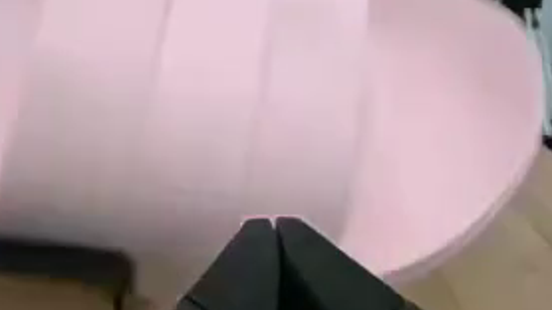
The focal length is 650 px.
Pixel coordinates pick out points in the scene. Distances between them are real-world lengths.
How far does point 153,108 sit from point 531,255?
0.41m

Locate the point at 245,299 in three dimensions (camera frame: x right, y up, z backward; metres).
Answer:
(-0.004, -0.016, -0.073)

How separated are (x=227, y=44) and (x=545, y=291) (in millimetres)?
374

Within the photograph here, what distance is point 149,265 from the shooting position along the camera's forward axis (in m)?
0.13

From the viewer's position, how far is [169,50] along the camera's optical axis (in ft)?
0.42

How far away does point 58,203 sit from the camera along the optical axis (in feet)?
0.39

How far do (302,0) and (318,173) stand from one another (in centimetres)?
3.9

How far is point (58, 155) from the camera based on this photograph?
11.8 cm

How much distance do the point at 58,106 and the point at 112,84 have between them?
0.01 metres

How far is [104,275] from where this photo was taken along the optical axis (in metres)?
0.12

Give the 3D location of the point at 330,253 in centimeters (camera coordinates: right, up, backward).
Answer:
(0.7, -1.3, -8.8)

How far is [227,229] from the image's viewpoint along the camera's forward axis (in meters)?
0.13

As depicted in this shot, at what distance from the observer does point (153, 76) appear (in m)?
0.12

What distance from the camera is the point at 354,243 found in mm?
137

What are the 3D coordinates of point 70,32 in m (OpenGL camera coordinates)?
(-0.040, 0.024, -0.120)

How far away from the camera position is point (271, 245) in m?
0.09

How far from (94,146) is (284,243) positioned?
0.05 meters
